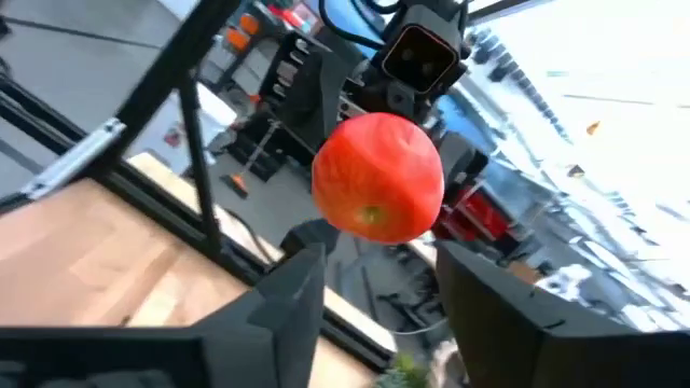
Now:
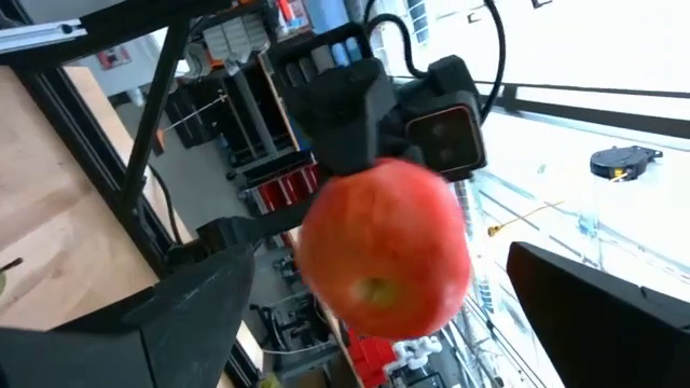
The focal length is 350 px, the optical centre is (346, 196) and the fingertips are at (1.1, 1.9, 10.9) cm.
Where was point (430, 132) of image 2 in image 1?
[402, 59]
